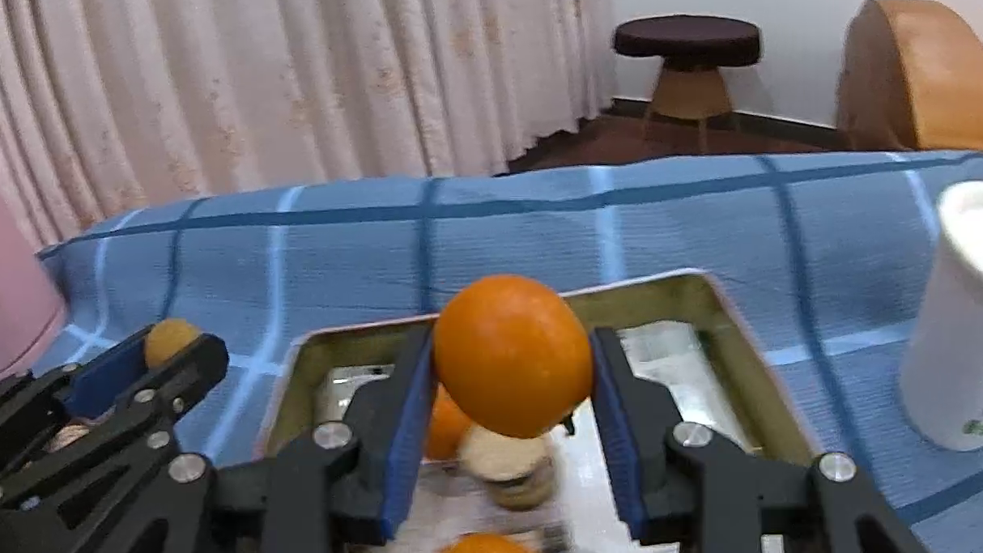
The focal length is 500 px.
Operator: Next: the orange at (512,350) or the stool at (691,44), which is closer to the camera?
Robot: The orange.
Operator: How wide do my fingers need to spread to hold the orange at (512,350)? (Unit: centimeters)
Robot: 3.4 centimeters.
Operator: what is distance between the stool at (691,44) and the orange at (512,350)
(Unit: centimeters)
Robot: 184.9 centimeters.
